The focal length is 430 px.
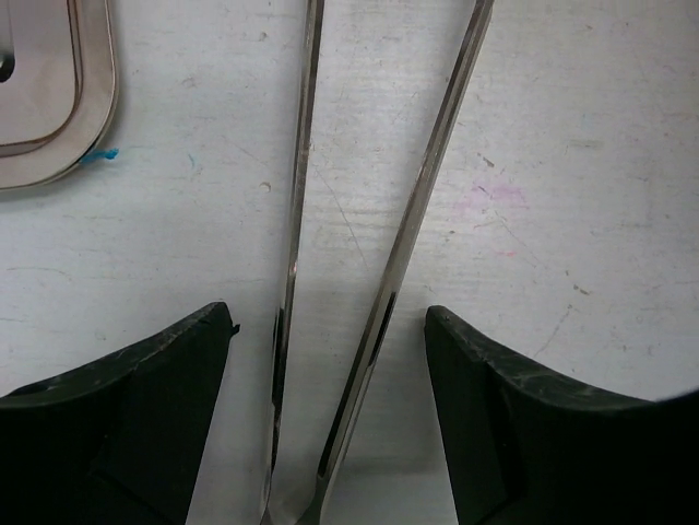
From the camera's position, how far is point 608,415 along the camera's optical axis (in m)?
0.047

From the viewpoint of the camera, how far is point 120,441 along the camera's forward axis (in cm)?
8.0

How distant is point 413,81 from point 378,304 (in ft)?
0.271

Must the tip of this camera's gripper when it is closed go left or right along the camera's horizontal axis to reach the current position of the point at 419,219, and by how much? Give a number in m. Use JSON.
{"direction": "right", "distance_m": 0.034}

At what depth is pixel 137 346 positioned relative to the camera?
0.343ft

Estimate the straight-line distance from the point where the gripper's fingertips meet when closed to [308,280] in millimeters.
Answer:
14

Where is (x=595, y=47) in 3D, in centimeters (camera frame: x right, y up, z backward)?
(9.5, 8.1, -15.8)

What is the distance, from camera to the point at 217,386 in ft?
0.458

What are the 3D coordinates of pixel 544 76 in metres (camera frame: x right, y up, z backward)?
(0.075, 0.071, -0.157)

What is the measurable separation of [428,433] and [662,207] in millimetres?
119

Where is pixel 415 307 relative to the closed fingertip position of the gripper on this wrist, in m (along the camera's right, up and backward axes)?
(0.032, 0.002, -0.005)

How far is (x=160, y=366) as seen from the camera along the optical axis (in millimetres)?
96

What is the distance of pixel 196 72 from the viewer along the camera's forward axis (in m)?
0.156

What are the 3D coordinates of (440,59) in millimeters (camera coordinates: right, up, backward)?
(37, 76, -157)

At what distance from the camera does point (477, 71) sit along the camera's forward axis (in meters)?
0.157

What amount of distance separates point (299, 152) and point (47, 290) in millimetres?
103

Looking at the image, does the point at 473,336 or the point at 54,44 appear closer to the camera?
the point at 473,336

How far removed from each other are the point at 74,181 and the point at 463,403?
150 millimetres

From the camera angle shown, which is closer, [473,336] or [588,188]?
[473,336]

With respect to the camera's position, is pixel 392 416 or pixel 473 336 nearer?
pixel 473 336

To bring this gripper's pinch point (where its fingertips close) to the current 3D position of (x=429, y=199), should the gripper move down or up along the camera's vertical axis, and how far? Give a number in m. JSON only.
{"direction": "up", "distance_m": 0.041}

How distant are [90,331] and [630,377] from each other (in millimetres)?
196

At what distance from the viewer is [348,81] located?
0.513ft

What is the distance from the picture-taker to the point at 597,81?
15.7 centimetres

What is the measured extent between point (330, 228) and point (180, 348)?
0.224ft
